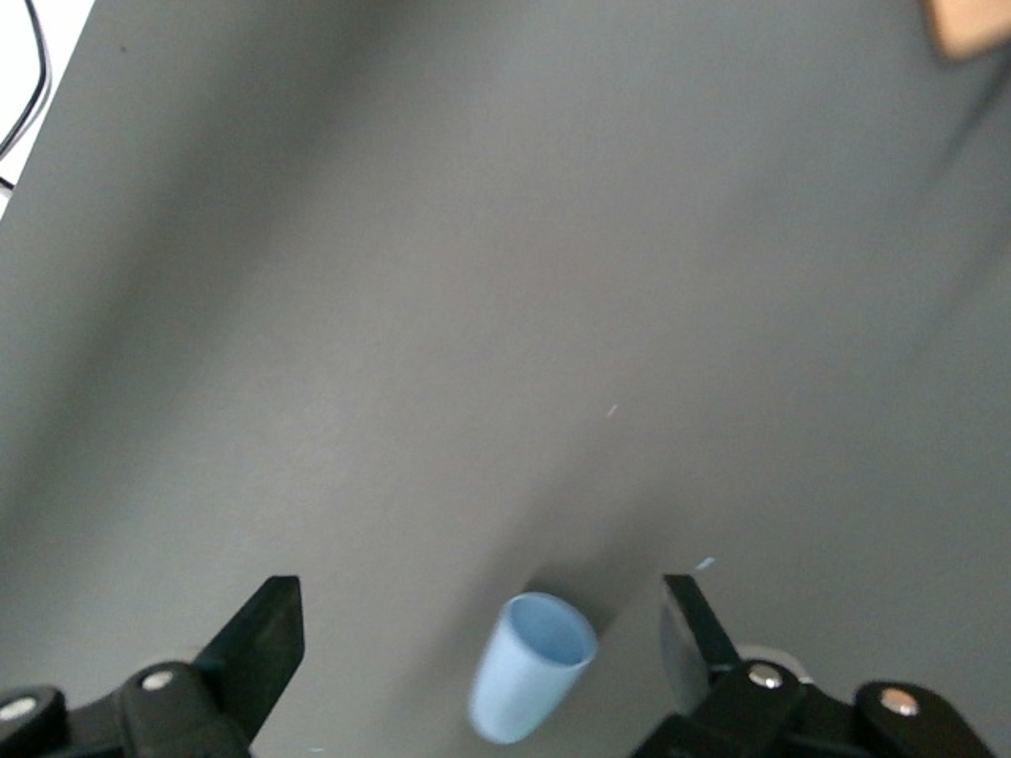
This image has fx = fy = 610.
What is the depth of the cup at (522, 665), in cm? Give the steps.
Actual size ~ 13.9 cm
Edge pixels: (475, 729), (569, 604)
Apparent size = sqrt((569 - 475)**2 + (729 - 604)**2) = 156 px
Depth = focal length * actual size / apparent size = 610 * 13.9 / 156 = 54.4 cm
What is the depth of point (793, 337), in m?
0.470
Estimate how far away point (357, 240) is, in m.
0.481
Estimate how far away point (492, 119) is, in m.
0.455
